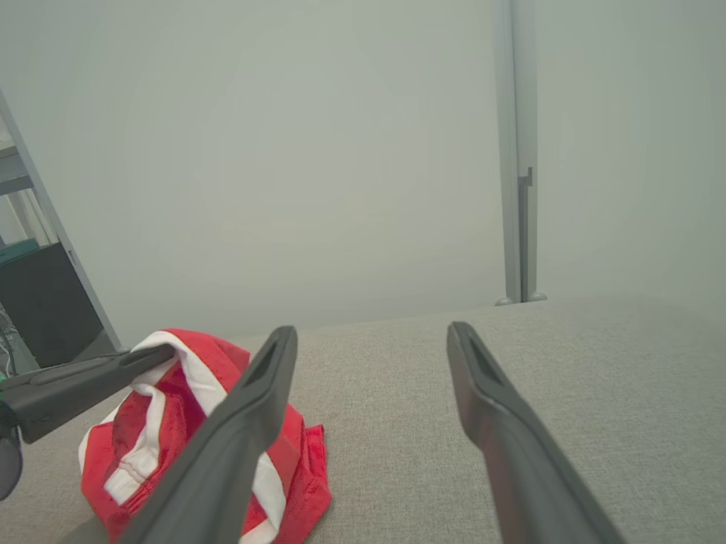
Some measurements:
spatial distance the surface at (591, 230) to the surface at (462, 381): 31.0 inches
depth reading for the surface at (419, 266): 31.4 inches
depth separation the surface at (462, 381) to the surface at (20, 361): 50.1 inches
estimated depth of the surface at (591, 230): 29.1 inches
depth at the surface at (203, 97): 28.5 inches
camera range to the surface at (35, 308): 56.8 inches
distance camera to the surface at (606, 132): 26.7 inches
